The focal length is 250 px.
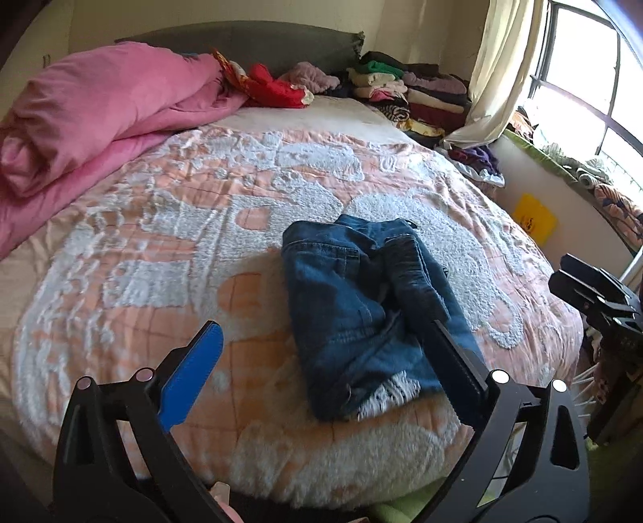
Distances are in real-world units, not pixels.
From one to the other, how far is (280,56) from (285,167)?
170.3 centimetres

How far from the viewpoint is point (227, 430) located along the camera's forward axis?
0.152 meters

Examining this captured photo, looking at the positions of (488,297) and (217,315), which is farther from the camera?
(488,297)

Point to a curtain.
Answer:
(502, 68)

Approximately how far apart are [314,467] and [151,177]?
46.7cm

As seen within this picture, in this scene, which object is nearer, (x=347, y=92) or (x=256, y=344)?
(x=256, y=344)

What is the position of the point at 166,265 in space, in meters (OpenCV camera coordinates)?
(-0.174, 0.009, 0.241)

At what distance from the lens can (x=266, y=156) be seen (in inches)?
18.92

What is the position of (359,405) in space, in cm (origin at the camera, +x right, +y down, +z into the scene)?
(2.8, 10.8, 15.5)

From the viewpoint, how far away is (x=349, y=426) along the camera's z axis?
0.565 ft

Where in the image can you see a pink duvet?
(101, 113)

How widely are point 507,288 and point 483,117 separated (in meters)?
1.717

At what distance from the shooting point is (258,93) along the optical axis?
0.856 meters

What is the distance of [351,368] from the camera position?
0.505 feet

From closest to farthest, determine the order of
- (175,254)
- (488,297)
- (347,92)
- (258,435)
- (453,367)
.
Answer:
(453,367) < (258,435) < (175,254) < (488,297) < (347,92)

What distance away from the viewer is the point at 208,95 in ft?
2.370

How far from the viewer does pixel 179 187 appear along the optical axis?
0.318 meters

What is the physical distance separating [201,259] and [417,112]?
1.832 metres

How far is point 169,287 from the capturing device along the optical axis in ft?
0.727
